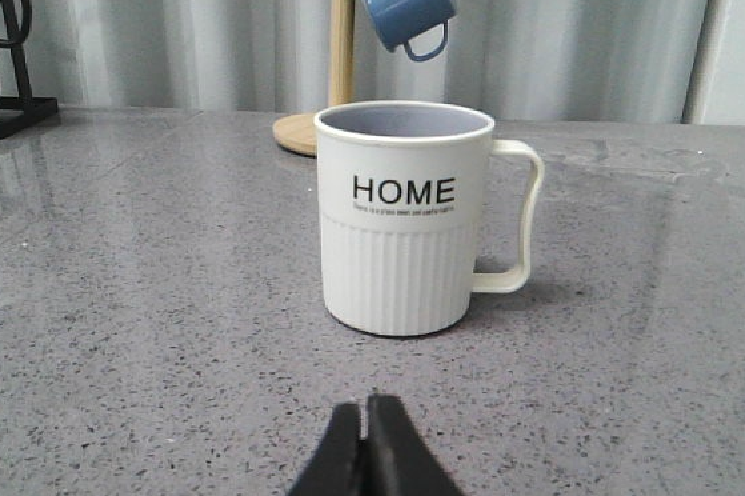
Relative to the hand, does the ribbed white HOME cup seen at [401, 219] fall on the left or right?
The answer is right.
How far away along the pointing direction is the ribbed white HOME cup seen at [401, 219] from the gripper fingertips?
The ribbed white HOME cup seen at [401, 219] is 176 mm ahead.
